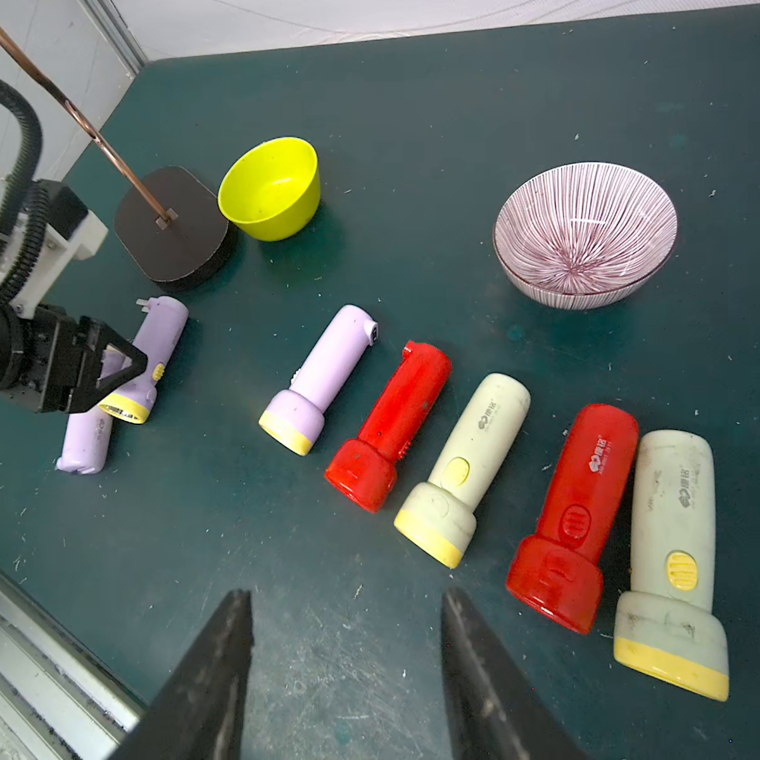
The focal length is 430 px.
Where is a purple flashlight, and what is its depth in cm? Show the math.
Location: (291, 420)
Endpoints: (279, 441), (365, 312)
Size in pixels = sqrt((365 - 279)^2 + (441 - 312)^2) = 155 px
Actual size: about 12.0 cm
Depth = focal length * actual size / size in pixels = 430 * 12.0 / 155 = 33.3 cm
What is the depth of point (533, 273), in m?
0.31
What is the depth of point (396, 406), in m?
0.30
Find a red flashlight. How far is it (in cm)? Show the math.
Location: (362, 473)
Endpoints: (348, 496), (440, 350)
Size in pixels = sqrt((440 - 348)^2 + (496 - 350)^2) = 173 px
Actual size: about 11.9 cm
Depth = focal length * actual size / size in pixels = 430 * 11.9 / 173 = 29.6 cm
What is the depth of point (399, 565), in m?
0.29
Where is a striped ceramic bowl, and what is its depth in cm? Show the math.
Location: (586, 225)
Endpoints: (507, 273), (666, 193)
Size in pixels = sqrt((666 - 507)^2 + (273 - 193)^2) = 178 px
Actual size: about 13.2 cm
Depth = focal length * actual size / size in pixels = 430 * 13.2 / 178 = 31.9 cm
